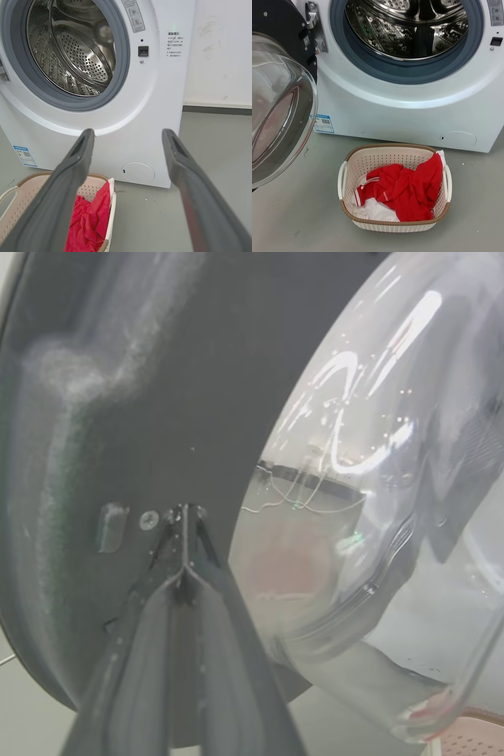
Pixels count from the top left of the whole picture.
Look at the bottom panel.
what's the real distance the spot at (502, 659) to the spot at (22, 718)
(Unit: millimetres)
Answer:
About 743 millimetres.
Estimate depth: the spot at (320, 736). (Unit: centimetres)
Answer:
It's 59 centimetres away.
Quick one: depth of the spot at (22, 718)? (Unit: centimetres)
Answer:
I'd estimate 51 centimetres.
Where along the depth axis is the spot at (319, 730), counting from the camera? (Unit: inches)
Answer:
Close to 23 inches.
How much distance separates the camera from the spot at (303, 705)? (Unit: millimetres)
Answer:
Roughly 623 millimetres.
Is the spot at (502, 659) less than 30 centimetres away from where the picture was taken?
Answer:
no
